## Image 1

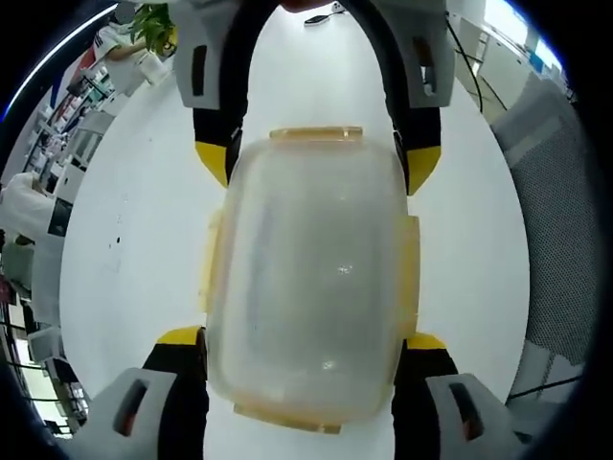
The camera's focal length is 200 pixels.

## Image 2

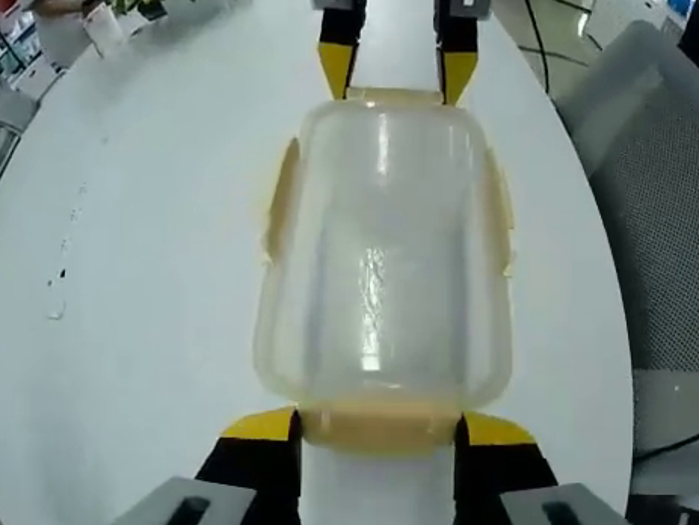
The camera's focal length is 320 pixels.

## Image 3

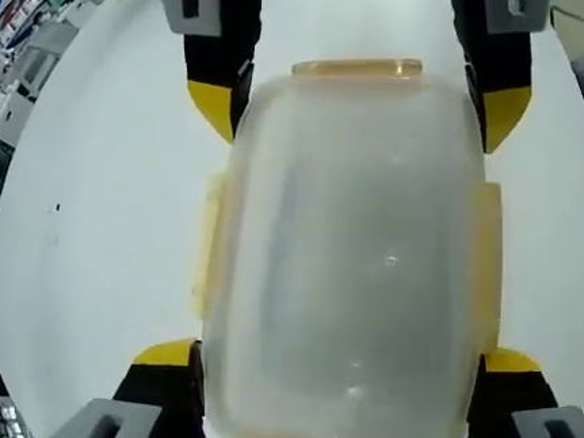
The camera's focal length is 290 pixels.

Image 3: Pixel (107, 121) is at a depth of 31.1 centimeters.
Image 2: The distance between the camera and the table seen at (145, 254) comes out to 26.7 centimeters.
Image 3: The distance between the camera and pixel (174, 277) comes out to 20.9 centimeters.
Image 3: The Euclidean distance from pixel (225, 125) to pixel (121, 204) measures 19.7 centimeters.
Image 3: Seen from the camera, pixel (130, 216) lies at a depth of 24.4 centimeters.
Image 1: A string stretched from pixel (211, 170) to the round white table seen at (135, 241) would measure 22.8 centimeters.
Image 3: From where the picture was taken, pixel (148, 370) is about 7.8 centimeters away.
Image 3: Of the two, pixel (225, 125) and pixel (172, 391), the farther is pixel (225, 125).
